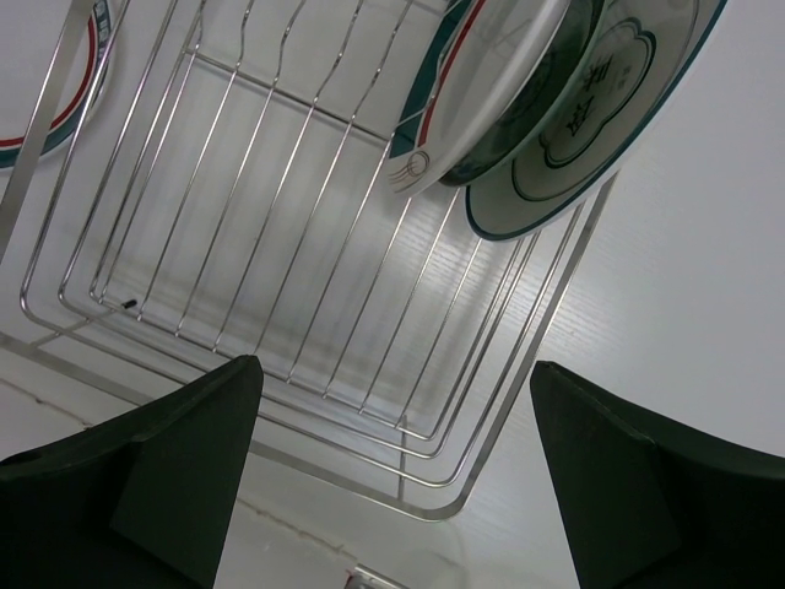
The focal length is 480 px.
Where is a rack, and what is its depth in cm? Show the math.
Location: (222, 221)
Endpoints: (39, 100), (555, 311)
Apparent size = sqrt((555 - 39)^2 + (311 - 100)^2) = 557 px
True size: about 42.7 cm
Distance from the camera = focal length * true size / apparent size = 480 * 42.7 / 557 = 36.8 cm
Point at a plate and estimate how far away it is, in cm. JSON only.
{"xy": [653, 39], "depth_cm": 23.3}
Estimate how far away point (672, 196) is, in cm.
37.8
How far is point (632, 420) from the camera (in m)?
0.093
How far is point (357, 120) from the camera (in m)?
0.368
